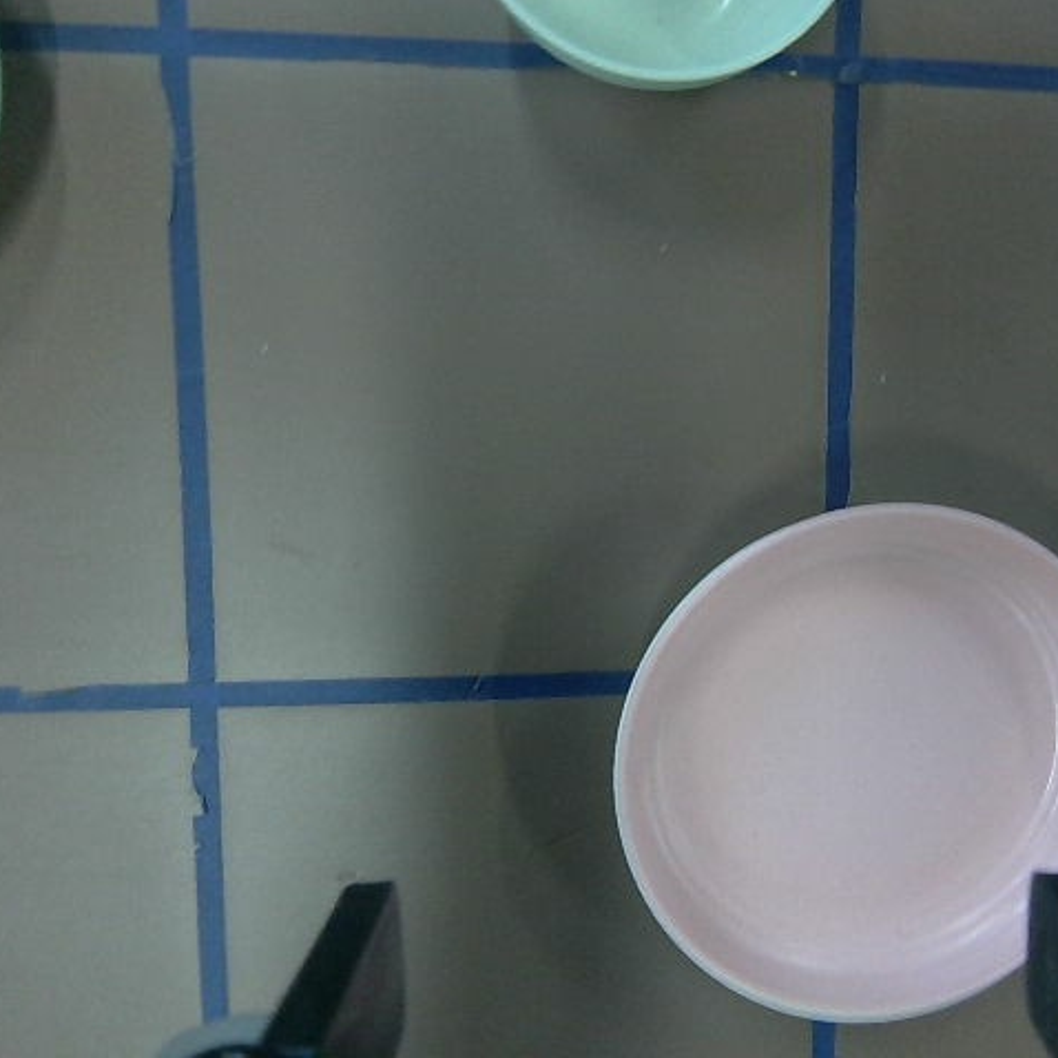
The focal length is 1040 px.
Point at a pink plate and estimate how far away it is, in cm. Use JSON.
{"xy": [879, 720], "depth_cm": 42.1}
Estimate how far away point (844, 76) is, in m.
0.392
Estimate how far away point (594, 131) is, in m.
0.384
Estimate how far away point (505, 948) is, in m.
0.425
